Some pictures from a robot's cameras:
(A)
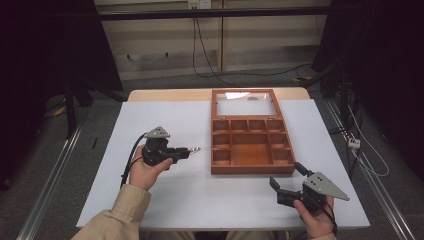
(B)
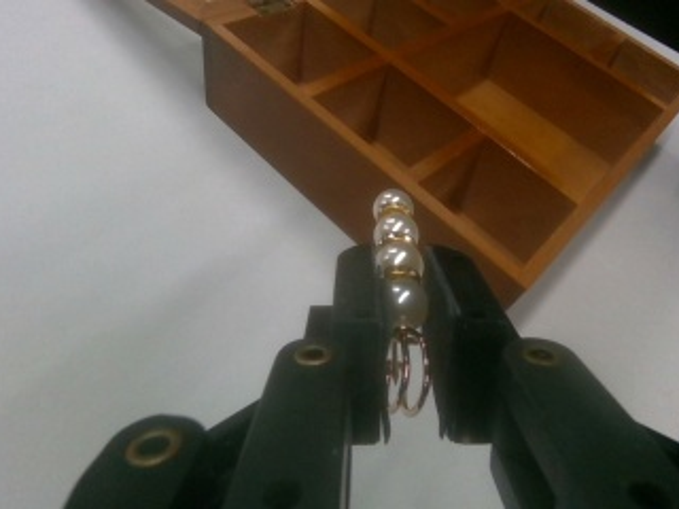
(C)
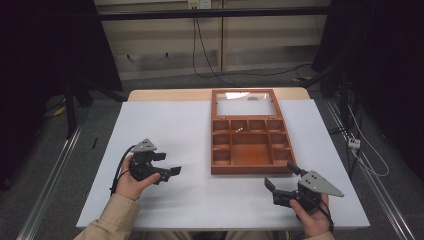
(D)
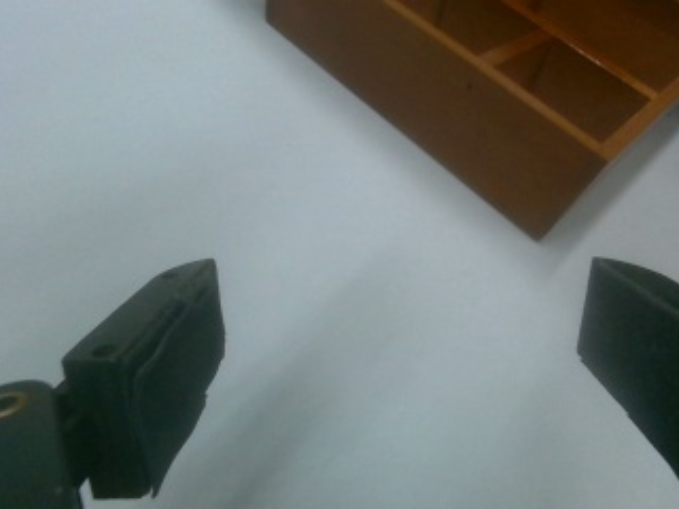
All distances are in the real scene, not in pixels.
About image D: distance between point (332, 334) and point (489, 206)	10.2 cm
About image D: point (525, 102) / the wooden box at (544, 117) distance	1.0 cm
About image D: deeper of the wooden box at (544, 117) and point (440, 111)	point (440, 111)
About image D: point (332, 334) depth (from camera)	16.3 cm
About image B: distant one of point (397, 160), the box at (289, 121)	point (397, 160)
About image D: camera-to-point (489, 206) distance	21.3 cm
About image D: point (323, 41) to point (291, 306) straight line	15.0 cm
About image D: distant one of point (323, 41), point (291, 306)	point (323, 41)
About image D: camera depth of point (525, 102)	17.8 cm
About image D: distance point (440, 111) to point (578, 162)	6.5 cm
